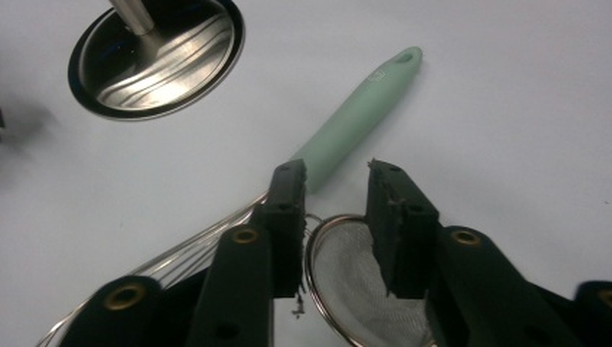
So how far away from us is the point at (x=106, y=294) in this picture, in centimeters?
5.7cm from the camera.
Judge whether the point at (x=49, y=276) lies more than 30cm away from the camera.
no
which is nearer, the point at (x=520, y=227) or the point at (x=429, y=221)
I'd say the point at (x=429, y=221).
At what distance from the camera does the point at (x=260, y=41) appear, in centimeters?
Looks like 24.8cm.
